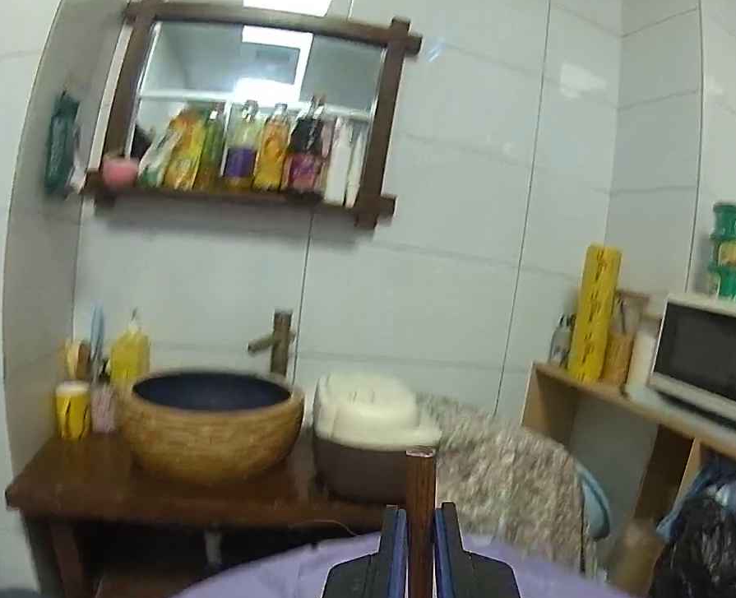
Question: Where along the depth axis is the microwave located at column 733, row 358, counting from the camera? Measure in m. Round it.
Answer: approx. 0.84 metres

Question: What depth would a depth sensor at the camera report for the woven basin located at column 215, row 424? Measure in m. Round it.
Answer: approx. 0.80 metres

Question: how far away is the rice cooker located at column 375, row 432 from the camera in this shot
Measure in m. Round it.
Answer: approx. 0.81 metres

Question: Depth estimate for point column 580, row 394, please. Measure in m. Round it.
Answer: approx. 1.45 metres

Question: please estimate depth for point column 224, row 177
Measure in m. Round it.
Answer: approx. 1.11 metres

